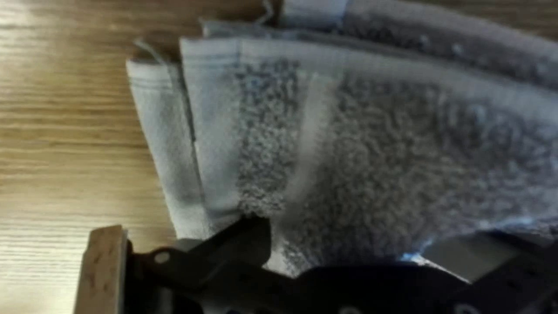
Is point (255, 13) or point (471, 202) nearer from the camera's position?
point (255, 13)

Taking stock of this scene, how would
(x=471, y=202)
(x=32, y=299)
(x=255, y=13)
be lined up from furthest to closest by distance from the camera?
(x=32, y=299) → (x=471, y=202) → (x=255, y=13)

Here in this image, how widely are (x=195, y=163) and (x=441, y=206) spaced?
81 millimetres

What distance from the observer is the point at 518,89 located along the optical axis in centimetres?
8.6

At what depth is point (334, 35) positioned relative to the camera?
83 millimetres

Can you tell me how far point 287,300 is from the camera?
0.248 feet

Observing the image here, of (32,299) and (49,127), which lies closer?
(49,127)

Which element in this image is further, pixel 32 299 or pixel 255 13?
pixel 32 299

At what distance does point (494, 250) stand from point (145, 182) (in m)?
0.12

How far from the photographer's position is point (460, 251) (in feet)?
0.31

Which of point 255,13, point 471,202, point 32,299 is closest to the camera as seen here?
point 255,13

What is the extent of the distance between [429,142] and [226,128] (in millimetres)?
60

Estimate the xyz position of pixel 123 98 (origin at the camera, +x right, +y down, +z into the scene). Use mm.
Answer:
(-46, -17, 94)

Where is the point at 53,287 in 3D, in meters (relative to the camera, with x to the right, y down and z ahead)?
(-0.115, 0.066, 0.162)

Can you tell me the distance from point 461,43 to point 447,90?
0.040 feet

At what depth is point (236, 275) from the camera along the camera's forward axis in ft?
0.29

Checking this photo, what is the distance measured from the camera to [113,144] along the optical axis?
0.10 metres

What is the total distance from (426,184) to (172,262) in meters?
0.08

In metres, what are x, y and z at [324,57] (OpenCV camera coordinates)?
(0.012, -0.026, 0.084)

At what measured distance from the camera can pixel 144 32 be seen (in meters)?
0.08

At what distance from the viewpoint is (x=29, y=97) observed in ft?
0.30

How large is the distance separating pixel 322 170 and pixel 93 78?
2.86 inches

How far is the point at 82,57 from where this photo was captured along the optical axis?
0.281ft
